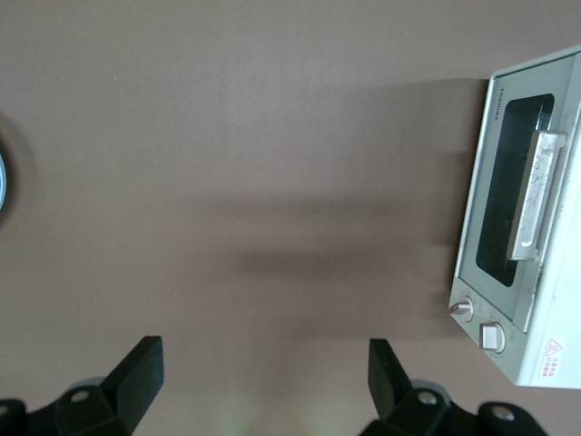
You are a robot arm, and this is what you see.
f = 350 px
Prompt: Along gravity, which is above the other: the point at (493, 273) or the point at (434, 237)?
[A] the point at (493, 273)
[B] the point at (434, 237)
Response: [A]

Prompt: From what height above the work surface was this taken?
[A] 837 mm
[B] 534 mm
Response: [B]

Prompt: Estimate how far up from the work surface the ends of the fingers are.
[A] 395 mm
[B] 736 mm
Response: [A]

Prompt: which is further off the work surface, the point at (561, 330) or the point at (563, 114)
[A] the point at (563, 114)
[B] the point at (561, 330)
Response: [B]

